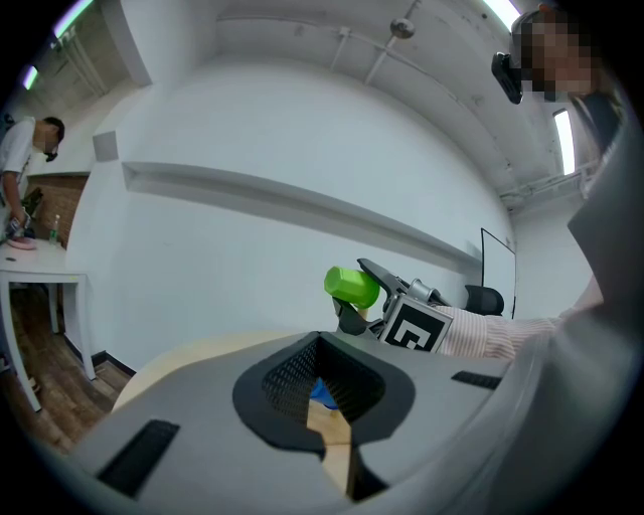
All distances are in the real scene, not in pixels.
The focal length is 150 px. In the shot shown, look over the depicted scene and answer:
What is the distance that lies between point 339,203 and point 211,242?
757 mm

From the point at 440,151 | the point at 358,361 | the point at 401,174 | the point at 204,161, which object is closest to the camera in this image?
the point at 358,361

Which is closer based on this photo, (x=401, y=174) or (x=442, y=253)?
(x=401, y=174)

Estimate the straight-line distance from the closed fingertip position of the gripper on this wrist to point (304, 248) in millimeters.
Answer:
777

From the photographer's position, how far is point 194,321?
0.676 metres

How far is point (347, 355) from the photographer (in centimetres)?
7.3

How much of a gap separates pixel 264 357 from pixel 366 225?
40.08 inches

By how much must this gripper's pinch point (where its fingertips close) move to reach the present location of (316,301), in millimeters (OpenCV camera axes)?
(-22, 221, 756)

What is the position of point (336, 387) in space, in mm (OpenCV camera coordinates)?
(12, 87, 80)

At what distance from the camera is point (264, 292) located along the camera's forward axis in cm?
79.8

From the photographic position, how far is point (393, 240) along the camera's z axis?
1040mm

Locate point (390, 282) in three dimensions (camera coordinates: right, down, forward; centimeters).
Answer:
(10.6, 4.1, 20.9)

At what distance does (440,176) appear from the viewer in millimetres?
1065

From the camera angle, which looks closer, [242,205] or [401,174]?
[242,205]

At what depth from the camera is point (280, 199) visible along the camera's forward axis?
2.839ft

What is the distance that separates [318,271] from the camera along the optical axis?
2.904ft

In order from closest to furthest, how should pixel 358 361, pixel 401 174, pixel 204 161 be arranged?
pixel 358 361, pixel 204 161, pixel 401 174

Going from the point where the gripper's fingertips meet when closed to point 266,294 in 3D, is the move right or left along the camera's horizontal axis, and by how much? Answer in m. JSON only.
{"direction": "left", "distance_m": 0.299}

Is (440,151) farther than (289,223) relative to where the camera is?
Yes

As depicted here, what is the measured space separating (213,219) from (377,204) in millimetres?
962

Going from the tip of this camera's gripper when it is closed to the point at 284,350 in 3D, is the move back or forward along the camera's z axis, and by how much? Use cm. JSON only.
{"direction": "back", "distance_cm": 3.3}

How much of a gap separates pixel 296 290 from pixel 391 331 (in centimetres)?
75.0

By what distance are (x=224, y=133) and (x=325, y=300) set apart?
1.172 m

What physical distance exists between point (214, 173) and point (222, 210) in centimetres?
21.7

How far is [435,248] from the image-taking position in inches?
45.36

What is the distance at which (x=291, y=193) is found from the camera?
81.7 centimetres

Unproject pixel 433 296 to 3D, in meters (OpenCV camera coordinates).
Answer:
(0.152, 0.055, 0.170)
